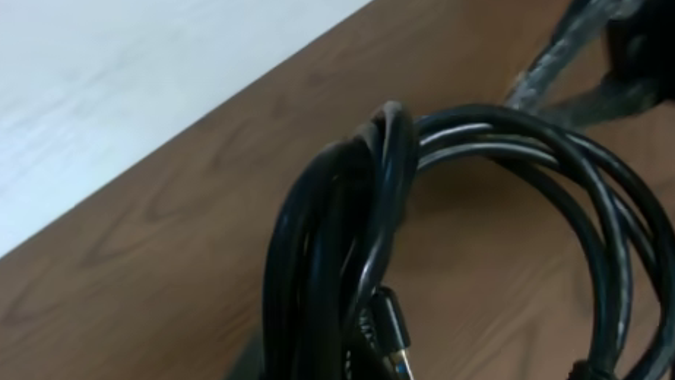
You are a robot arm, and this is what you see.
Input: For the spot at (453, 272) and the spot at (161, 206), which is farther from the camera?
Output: spot at (161, 206)
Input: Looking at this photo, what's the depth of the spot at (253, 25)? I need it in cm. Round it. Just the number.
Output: 71
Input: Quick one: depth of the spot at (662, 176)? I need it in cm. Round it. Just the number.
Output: 56
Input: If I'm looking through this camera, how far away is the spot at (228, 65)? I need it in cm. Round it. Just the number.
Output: 71
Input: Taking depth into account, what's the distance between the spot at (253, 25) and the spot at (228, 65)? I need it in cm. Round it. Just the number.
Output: 7
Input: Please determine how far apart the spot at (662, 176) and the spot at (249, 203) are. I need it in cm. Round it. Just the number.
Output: 49
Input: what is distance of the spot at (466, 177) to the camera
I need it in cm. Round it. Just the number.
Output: 59
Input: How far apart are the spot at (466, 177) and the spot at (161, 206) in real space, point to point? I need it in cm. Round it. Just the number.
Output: 39
